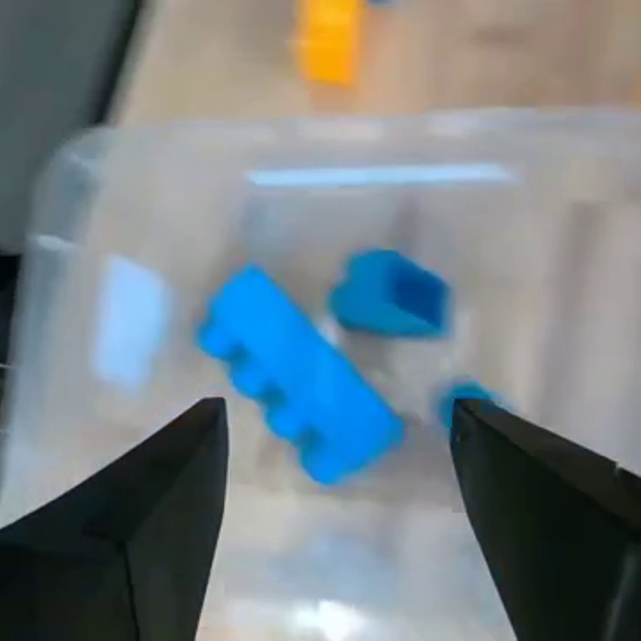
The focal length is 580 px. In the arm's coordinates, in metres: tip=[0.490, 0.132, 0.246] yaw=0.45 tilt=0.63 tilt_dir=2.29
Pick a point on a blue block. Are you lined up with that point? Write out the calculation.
Blue block: at (330, 415)
Going straight down, the gripper lands at: (386, 448)
Gap right in the picture ≈ -0.029 m
Gap up in the picture ≈ 0.017 m
Picture right, in the arm's axes = (cos(yaw), sin(yaw)) = (cos(0.45), sin(0.45)) = (0.900, 0.435)
Picture up, in the arm's axes = (-sin(yaw), cos(yaw)) = (-0.435, 0.900)
Move = gap right · picture right + gap up · picture up = -0.029 · (0.900, 0.435) + 0.017 · (-0.435, 0.900) = (-0.033, 0.003) m
Goal = tip + move = (0.490, 0.132) + (-0.033, 0.003) = (0.457, 0.135) m
Length of the move = √((-0.033)² + 0.003²) = 0.033 m
Lined up (within 0.02 m)? 0.033 ≥ 0.02, so no
